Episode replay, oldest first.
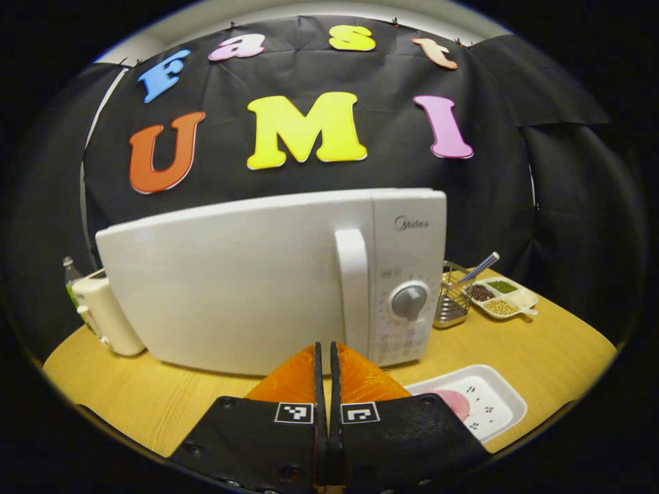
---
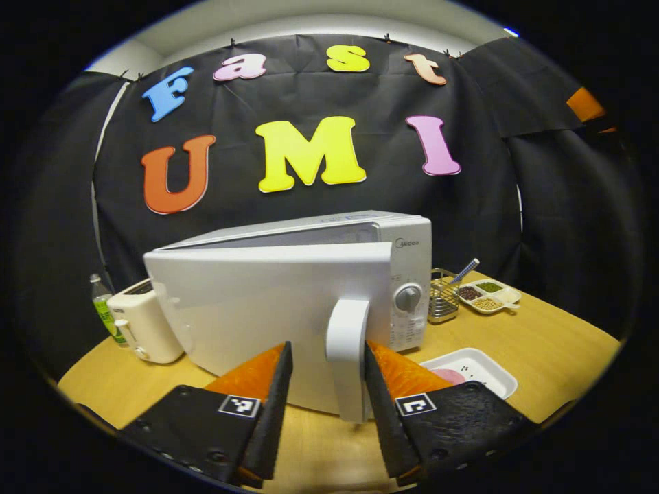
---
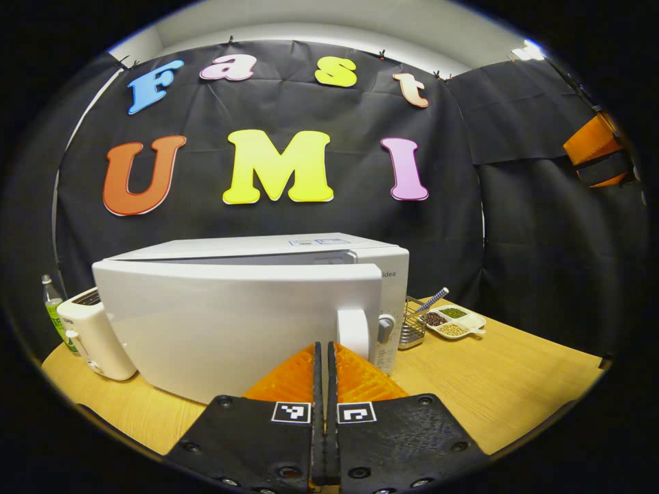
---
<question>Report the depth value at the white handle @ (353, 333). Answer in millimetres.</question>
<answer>About 138 mm</answer>
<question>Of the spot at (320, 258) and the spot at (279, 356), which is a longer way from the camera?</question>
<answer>The spot at (320, 258)</answer>
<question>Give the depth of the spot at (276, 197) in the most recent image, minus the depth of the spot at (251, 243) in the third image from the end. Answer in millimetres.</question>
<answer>468 mm</answer>
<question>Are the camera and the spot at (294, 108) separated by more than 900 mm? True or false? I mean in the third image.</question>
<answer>False</answer>
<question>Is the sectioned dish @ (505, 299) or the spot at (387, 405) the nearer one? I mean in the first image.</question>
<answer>The spot at (387, 405)</answer>
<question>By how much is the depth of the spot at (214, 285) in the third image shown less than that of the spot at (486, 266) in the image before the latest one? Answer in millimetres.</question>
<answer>580 mm</answer>
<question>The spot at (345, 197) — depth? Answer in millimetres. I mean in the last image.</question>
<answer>About 703 mm</answer>
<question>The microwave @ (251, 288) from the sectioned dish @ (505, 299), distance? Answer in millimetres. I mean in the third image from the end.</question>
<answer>About 460 mm</answer>
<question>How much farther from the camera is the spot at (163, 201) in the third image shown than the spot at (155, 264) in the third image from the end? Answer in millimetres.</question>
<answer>327 mm</answer>
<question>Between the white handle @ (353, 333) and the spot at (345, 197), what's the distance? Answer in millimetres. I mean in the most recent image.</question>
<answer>About 619 mm</answer>
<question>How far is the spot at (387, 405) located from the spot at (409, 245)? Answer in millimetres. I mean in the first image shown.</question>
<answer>About 153 mm</answer>
